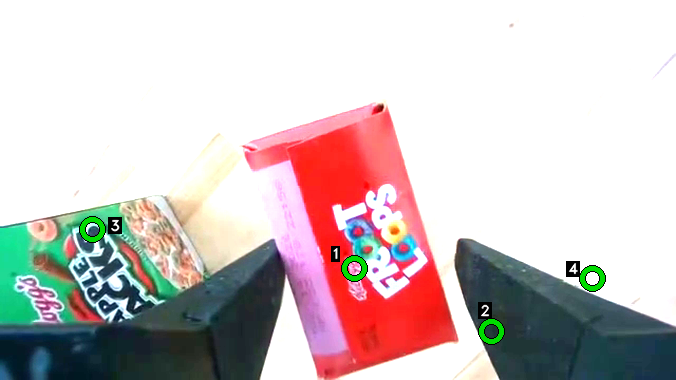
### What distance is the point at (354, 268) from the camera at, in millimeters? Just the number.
94

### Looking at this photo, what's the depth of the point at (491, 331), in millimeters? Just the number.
86

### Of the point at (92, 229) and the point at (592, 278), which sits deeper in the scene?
point at (592, 278)

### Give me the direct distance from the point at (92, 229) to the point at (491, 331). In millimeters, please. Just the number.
166

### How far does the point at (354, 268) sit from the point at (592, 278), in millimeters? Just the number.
204

